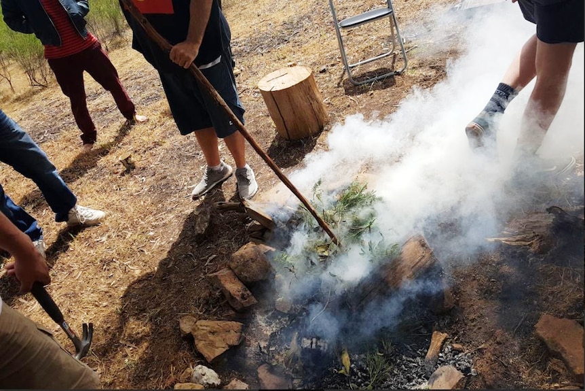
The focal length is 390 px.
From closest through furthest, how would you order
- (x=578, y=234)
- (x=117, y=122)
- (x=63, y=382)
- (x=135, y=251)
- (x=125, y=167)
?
1. (x=63, y=382)
2. (x=578, y=234)
3. (x=135, y=251)
4. (x=125, y=167)
5. (x=117, y=122)

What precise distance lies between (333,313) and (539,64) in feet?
6.61

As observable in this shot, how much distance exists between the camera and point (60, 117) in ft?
22.7

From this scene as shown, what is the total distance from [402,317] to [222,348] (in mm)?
1070

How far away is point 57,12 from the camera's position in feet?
14.8

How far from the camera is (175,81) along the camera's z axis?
125 inches

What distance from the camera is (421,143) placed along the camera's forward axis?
3484 millimetres

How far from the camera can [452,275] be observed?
7.76 feet

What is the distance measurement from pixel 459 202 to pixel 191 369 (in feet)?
6.85

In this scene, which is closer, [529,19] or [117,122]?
[529,19]

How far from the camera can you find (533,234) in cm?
232

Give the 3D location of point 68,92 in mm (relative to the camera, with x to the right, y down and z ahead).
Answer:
(-2881, -1329, 5043)

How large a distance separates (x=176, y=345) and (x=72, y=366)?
740mm

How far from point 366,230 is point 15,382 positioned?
1.95m

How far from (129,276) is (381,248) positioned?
216 cm

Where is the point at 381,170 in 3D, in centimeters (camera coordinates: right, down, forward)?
(76, -21, 334)

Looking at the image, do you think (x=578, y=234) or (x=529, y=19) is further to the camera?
(x=529, y=19)

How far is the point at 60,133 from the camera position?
20.6 ft

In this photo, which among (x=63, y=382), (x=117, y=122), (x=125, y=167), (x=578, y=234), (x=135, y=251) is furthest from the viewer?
(x=117, y=122)

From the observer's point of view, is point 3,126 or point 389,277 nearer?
point 389,277

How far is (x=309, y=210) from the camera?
2449 millimetres

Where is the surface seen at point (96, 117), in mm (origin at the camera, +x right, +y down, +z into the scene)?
(-3168, -1248, 6312)

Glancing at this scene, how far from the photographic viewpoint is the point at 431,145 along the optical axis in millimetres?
3373
